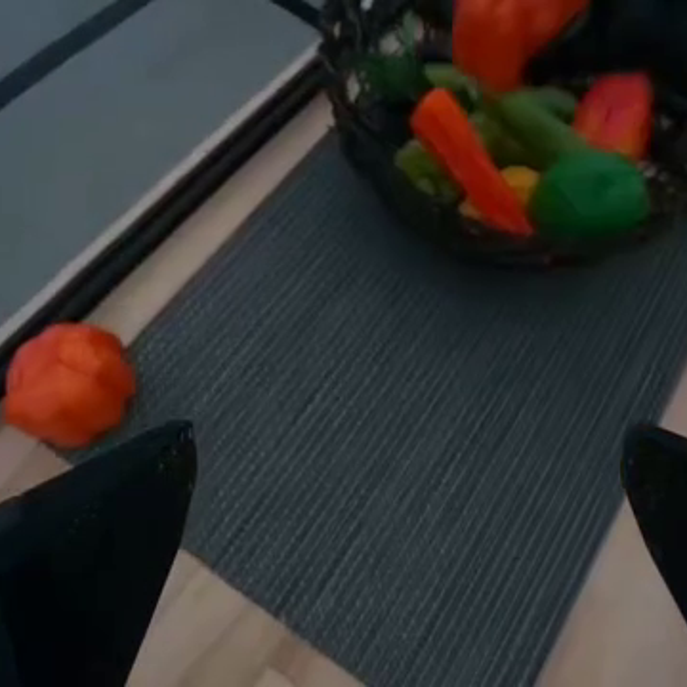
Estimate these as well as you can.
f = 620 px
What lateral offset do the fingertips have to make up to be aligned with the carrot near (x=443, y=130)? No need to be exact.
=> Close to 4 centimetres to the right.
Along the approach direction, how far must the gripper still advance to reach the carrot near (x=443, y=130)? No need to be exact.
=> I'd say 36 centimetres.
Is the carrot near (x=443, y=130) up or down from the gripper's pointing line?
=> Move up.
